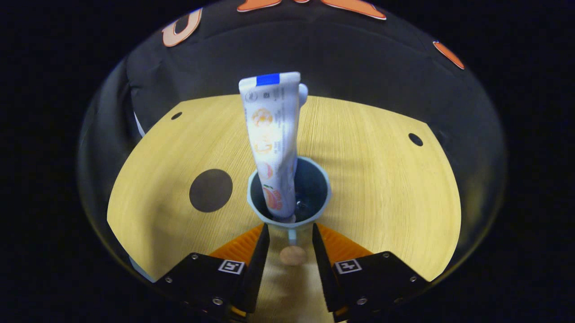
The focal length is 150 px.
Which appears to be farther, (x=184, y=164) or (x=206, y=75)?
(x=206, y=75)

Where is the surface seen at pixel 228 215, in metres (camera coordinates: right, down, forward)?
(-0.093, 0.089, 0.198)

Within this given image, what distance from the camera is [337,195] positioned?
0.21m

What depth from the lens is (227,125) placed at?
33.6cm

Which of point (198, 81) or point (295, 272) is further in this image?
point (198, 81)

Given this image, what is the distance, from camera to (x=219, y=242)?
169 millimetres

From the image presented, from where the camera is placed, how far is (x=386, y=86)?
0.869 ft

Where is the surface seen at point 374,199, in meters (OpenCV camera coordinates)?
(0.144, 0.064, 0.202)

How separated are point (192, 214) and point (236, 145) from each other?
183mm

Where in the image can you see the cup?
(311, 193)

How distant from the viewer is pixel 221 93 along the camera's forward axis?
0.43 metres

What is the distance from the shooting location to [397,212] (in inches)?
7.11

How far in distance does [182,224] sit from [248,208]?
0.444 feet

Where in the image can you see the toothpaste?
(273, 139)

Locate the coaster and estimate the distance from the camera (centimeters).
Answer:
(210, 190), 22.5 centimeters

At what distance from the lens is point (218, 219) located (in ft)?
0.63

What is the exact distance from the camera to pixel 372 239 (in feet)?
0.53

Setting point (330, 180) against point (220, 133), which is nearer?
point (330, 180)

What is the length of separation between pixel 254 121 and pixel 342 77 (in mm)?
349

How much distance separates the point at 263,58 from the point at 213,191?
386 millimetres
